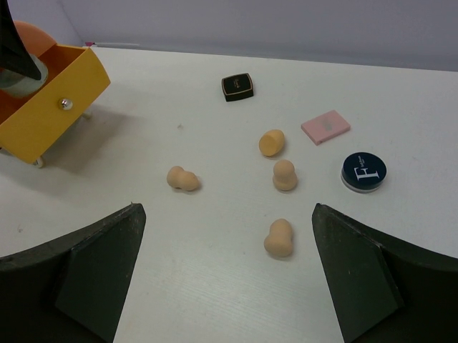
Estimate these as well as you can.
**Question:** gripper aperture needed for the dark round compact near (364, 171)? (Unit: cm)
**Answer:** 6.5

**Question:** Which of the dark round compact near (364, 171) or the black square compact near (236, 86) is the shorter distance from the camera?
**Answer:** dark round compact

**Question:** If you stretched a string from the dark round compact near (364, 171) straight to the black square compact near (236, 86), how long would it be? (Unit: cm)
**Answer:** 32.1

